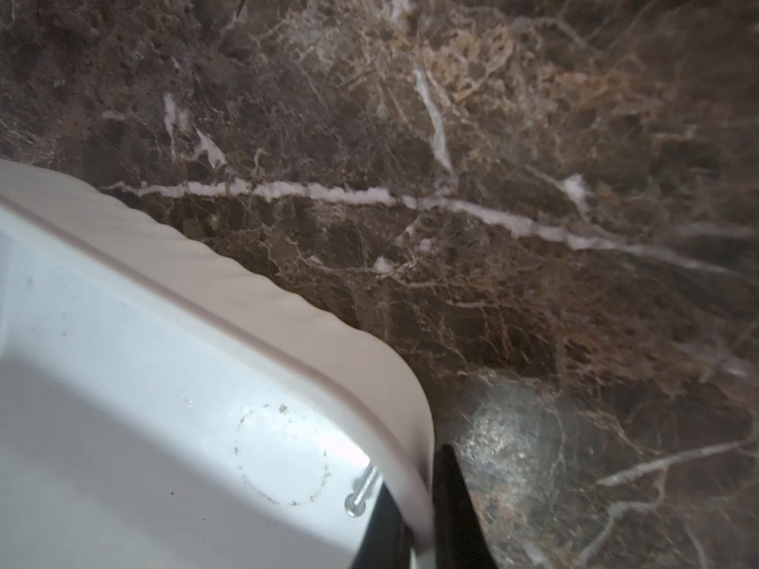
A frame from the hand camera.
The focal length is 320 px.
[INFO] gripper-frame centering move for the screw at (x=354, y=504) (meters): left 0.03, down 0.06
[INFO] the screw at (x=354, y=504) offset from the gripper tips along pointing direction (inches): 1
